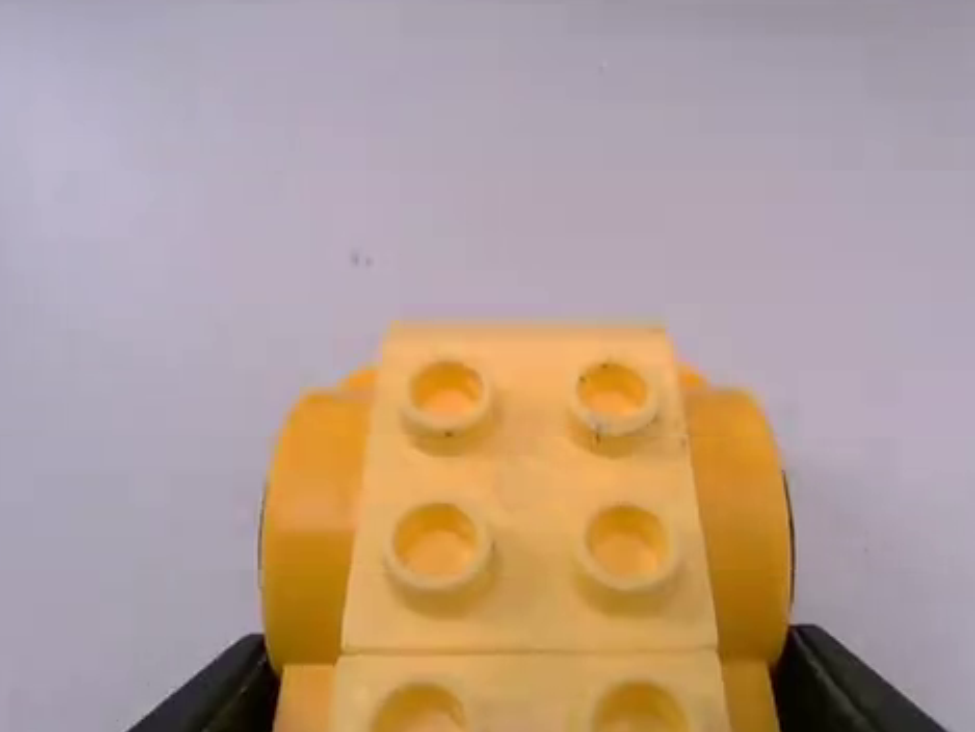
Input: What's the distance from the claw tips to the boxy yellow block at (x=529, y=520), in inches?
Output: ~1.3 inches.
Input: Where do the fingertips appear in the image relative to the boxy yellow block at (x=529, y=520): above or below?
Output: Below.
